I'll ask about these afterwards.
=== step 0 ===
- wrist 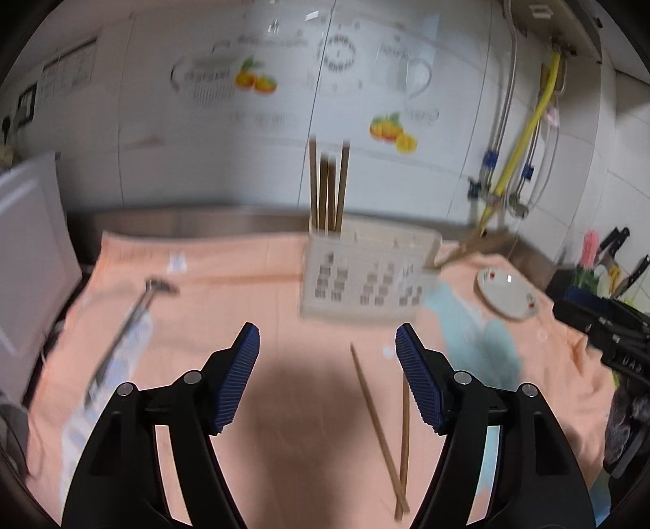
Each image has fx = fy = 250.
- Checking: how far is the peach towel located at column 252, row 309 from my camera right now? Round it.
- The peach towel located at column 252, row 309 sits about 36 centimetres away.
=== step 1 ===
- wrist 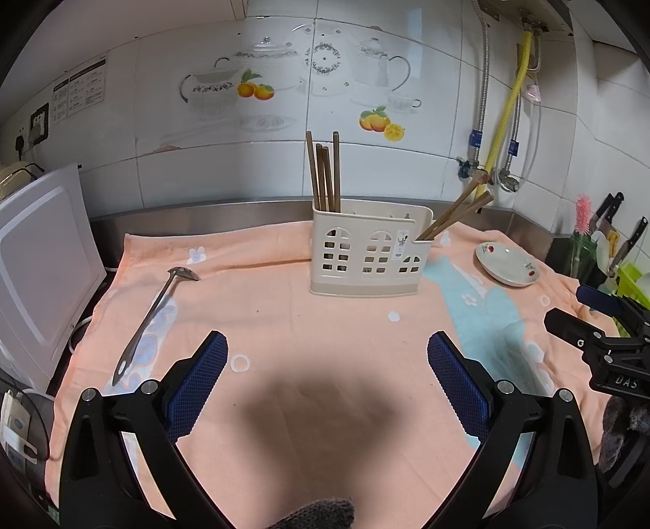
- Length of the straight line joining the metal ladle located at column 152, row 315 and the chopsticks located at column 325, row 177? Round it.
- About 32 centimetres.
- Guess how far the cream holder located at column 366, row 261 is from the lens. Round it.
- Depth: 38 centimetres.
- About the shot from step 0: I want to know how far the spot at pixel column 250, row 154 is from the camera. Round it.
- Maybe 35 centimetres.
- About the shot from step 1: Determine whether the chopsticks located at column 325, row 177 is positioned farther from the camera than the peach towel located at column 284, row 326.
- Nope.
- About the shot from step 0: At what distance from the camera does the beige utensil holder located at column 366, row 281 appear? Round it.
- 32 centimetres or so.
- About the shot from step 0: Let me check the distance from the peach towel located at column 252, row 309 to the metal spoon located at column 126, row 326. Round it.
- About 19 centimetres.
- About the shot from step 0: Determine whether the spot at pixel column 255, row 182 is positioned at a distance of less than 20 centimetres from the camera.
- Nope.
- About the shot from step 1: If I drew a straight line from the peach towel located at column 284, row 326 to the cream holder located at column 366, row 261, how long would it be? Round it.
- I get 15 centimetres.
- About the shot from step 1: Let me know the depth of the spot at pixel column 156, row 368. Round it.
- It's about 24 centimetres away.
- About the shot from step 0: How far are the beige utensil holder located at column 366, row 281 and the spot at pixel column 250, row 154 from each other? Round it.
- Best guess: 26 centimetres.
